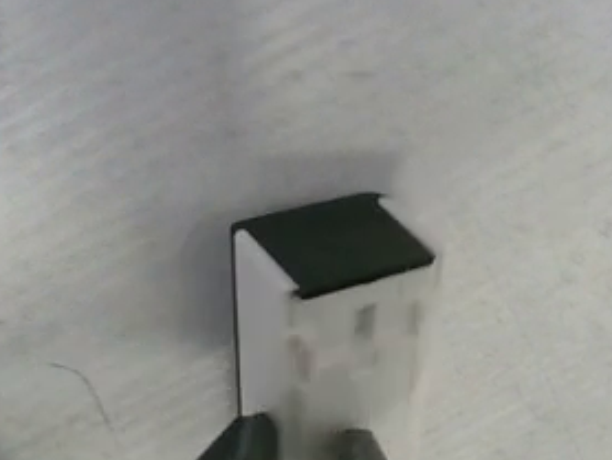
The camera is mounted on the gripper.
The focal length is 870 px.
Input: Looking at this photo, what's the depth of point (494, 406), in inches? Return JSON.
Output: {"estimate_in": 7.3}
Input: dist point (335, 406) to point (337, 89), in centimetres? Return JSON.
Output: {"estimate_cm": 5.1}
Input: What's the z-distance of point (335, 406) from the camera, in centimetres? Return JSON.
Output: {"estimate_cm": 14.0}
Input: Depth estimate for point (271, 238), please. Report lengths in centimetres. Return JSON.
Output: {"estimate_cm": 13.9}
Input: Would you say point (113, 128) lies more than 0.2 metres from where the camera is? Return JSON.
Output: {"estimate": false}
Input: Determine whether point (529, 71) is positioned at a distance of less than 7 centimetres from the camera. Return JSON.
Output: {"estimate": false}
